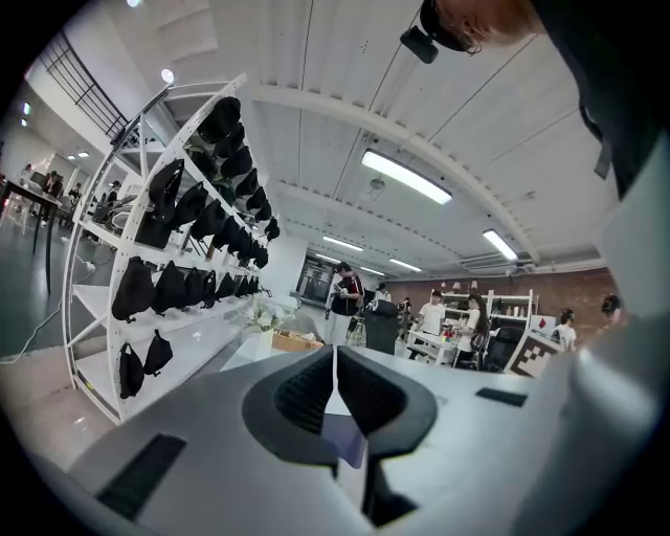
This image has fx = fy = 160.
Operator: Identify the one closer to the camera: pixel <376, 231> or pixel <317, 332>.
Robot: pixel <317, 332>
Operator: How much distance separates the camera from pixel <257, 203>, in m? A rough figure will do. Leave out the unit.
Robot: 1.3
Operator: Along the viewing direction, how far away is pixel <361, 246>, in m? A rough figure will do. Leave out the unit.
Robot: 4.7
Operator: How far apart, point to point, are pixel <298, 176> and pixel <361, 246>, in m? A rough figure will do. Leave out the unit.
Robot: 2.7
Operator: From pixel <257, 203>, how far is pixel <367, 221>, in m? A rough figure will do. Leave out the unit.
Robot: 2.5
Operator: What's the depth to pixel <298, 176>, in m? A rough figure will do. Leave out the unit.
Robot: 2.7
Operator: Depth of pixel <367, 221> from the viewer, in m? A rough figure will do. Leave out the unit.
Robot: 3.3
Operator: Estimate depth: pixel <374, 166>. (Unit: m) A rough figure will do. Leave out the unit.
Robot: 1.6
